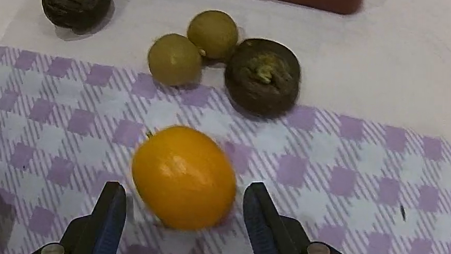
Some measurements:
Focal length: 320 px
Q: Jaw opening for the dark wrinkled fruit at [262, 76]? Give it in centimetres. Leave out the unit.
A: 3
Q: How much jaw opening does the orange at [184, 176] require? Give it in centimetres. Leave out the unit.
A: 3
Q: The orange at [184, 176] and the dark wrinkled fruit at [262, 76]: distance? Give it in centimetres. Leave out the unit.
A: 5
Q: Please compare the orange at [184, 176] and the dark wrinkled fruit at [262, 76] and say which is nearer to the camera.
A: orange
